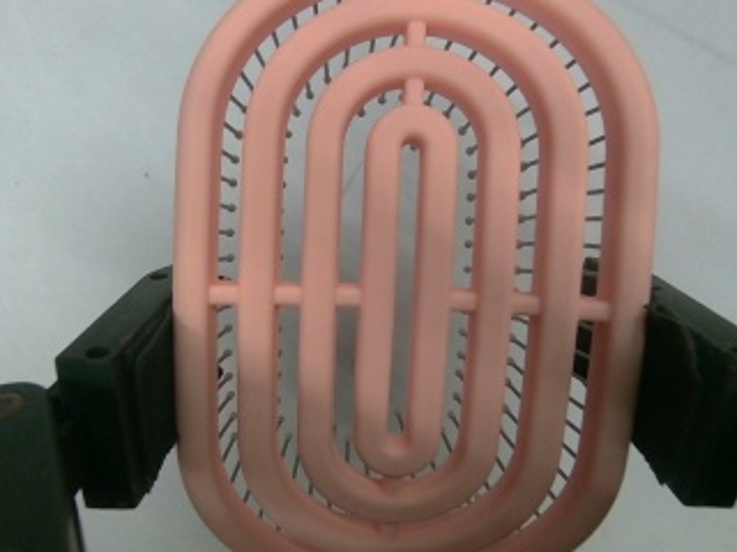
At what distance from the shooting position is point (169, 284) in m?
0.079

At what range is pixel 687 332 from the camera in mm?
67

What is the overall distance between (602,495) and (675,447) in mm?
13

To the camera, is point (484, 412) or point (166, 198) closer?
point (484, 412)

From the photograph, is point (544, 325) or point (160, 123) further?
point (160, 123)

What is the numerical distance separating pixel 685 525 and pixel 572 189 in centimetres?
14.6

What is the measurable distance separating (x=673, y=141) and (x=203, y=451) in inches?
7.05

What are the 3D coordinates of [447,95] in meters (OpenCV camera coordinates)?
(0.012, -0.027, 0.074)

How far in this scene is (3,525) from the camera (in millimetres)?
44

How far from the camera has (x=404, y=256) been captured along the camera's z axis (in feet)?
0.517

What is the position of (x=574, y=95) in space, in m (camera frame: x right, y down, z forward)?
(0.029, -0.025, 0.071)

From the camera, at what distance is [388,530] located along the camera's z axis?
7.6 centimetres

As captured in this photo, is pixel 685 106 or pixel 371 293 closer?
pixel 371 293

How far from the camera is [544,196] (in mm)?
70

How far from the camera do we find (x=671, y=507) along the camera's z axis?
15.9cm

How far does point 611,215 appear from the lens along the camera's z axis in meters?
0.071

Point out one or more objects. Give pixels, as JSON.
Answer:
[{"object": "pink oval hairbrush", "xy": [418, 286]}]
